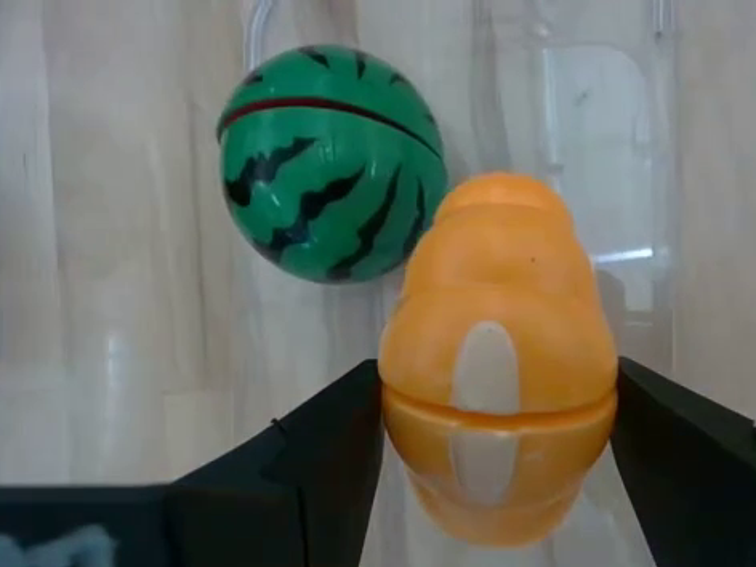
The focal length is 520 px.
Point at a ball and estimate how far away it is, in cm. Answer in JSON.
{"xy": [333, 165], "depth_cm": 11.4}
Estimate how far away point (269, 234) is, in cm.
12.0
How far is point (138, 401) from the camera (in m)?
0.195
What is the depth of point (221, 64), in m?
0.192
